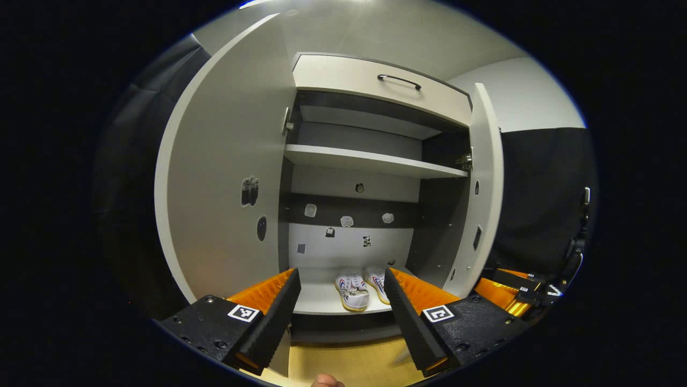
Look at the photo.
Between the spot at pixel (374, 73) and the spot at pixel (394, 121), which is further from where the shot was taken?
spot at pixel (394, 121)
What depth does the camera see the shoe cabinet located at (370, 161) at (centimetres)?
18.7
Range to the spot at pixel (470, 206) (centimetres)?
17.6
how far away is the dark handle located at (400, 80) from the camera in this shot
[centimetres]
16.5
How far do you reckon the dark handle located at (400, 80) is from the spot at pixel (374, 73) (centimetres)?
3.6
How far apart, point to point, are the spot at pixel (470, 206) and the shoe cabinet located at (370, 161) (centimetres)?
14.7
